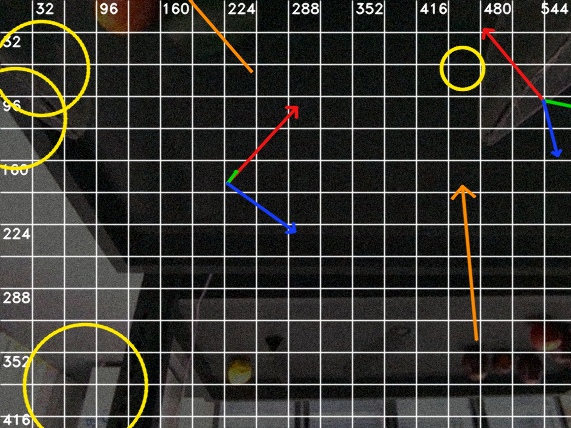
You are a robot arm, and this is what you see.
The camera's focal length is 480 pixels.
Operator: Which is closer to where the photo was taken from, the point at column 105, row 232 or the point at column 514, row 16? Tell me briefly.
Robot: Going with the point at column 514, row 16.
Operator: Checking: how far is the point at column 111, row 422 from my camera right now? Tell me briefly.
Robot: About 70 cm from the camera.
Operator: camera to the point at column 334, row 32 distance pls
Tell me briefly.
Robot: Roughly 52 cm.
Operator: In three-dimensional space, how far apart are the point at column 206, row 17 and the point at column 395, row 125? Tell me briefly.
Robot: I get 28 cm.
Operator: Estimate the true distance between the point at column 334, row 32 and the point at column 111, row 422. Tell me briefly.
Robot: I get 61 cm.
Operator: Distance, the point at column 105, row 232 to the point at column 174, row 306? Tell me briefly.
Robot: About 19 cm.
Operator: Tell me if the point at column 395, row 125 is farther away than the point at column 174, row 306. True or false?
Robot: False
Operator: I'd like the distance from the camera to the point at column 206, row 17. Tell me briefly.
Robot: Somewhere near 47 cm.
